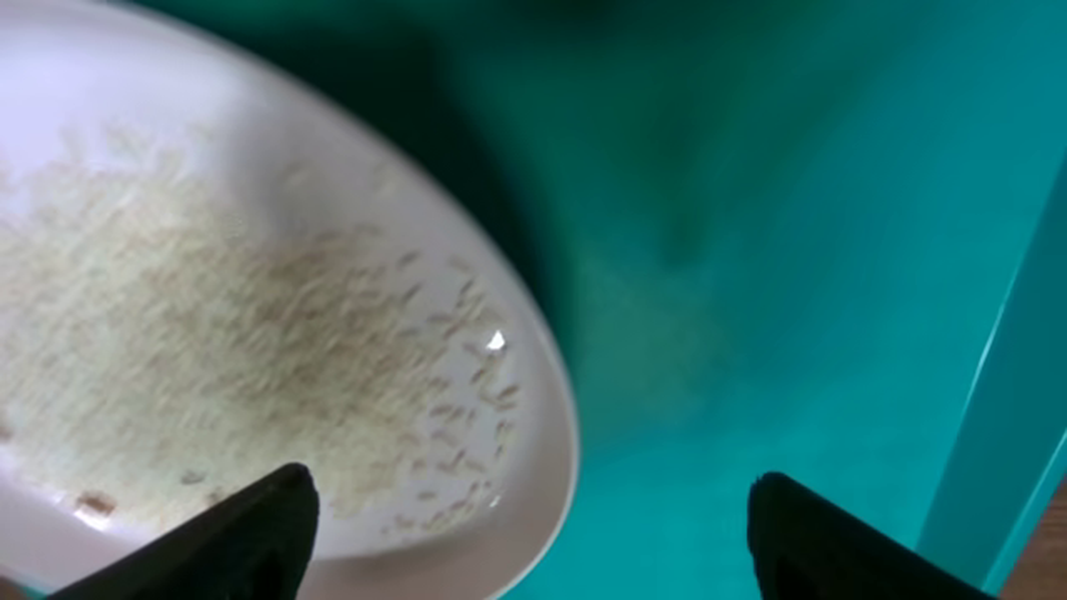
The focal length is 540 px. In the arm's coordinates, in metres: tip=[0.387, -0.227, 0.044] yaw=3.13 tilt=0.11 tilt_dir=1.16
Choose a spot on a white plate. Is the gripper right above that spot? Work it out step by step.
White plate: pixel (109, 72)
Where the gripper would land: (538, 361)
Gap right in the image: about -0.079 m
Gap up in the image: about 0.062 m
Image right, in the arm's axes = (cos(yaw), sin(yaw)) = (cos(3.13), sin(3.13)) = (-1.000, 0.012)
Image up, in the arm's axes = (-sin(yaw), cos(yaw)) = (-0.012, -1.000)
Move = gap right * image right + gap up * image up = -0.079 * (-1.000, 0.012) + 0.062 * (-0.012, -1.000) = (0.078, -0.063) m
Target = tip + move = (0.387, -0.227) + (0.078, -0.063) = (0.465, -0.290) m
Distance to move = sqrt(0.078^2 + (-0.063)^2) = 0.100 m
Lined up (within 0.02 m)? 0.100 >= 0.02, so no
